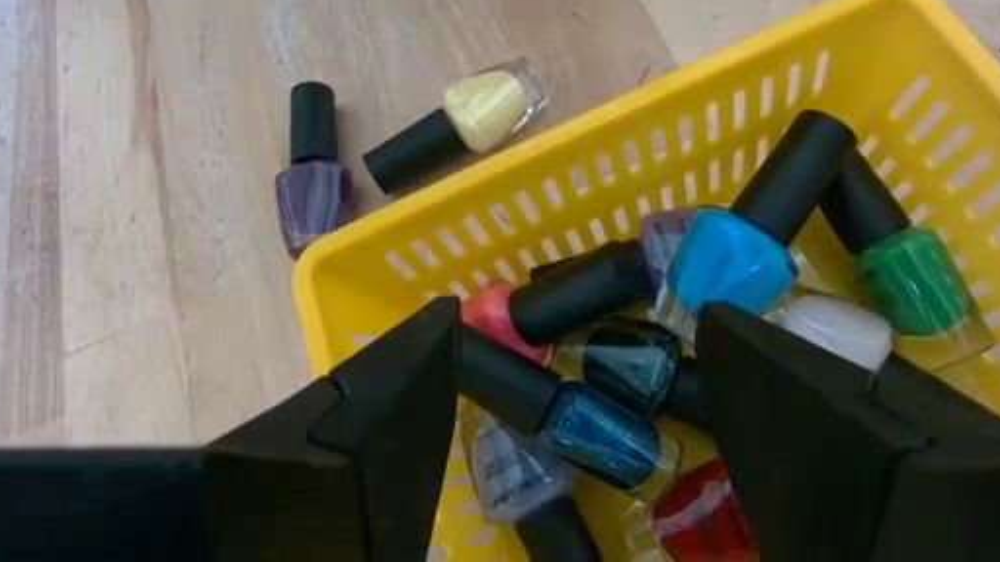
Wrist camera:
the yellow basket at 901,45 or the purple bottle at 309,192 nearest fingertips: yellow basket
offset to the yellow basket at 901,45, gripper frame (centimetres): right 7.5 / up 4.2 / forward 4.7
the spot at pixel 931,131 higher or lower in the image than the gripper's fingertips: higher
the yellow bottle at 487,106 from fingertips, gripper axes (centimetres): left 1.9 / up 1.8 / forward 10.2
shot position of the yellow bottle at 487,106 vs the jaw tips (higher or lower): higher
